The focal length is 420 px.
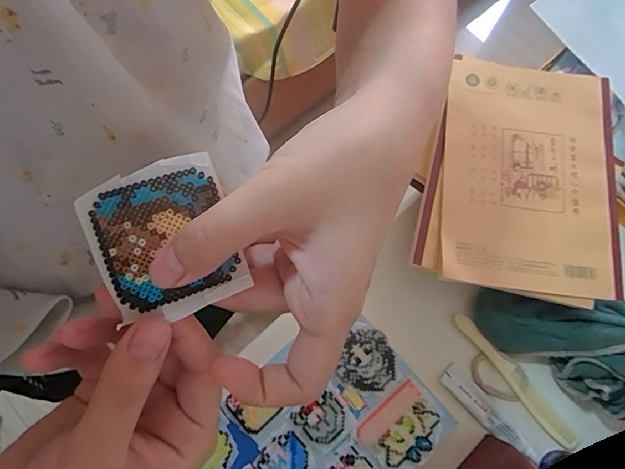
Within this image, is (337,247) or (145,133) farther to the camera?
(145,133)

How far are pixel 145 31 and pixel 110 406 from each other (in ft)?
0.510

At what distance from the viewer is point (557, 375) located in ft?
1.541

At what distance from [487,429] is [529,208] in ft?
0.808

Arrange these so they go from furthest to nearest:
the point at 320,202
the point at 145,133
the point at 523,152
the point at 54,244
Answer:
the point at 523,152 > the point at 54,244 > the point at 145,133 > the point at 320,202

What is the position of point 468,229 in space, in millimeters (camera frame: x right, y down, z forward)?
(165, -5, 442)

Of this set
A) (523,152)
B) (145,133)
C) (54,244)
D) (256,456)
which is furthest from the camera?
(523,152)

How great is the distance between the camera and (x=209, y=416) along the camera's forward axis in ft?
0.602

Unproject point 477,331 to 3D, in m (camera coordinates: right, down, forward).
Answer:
(0.190, 0.112, 0.482)

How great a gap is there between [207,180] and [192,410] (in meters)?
0.100

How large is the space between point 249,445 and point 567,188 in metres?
0.434

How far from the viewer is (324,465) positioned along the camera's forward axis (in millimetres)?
425

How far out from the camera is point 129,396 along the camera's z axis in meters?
0.156

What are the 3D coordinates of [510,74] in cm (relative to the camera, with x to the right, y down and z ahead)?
(23.3, -18.9, 49.2)

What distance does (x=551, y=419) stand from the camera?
0.463 metres

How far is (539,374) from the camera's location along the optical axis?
483 mm

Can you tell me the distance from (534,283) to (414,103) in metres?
0.348

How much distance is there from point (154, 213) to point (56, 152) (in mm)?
95

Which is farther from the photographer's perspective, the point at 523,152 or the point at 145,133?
the point at 523,152

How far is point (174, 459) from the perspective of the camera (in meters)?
0.176

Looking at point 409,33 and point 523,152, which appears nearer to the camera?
point 409,33

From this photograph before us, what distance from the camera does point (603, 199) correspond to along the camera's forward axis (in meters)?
0.450

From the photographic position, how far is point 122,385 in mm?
155
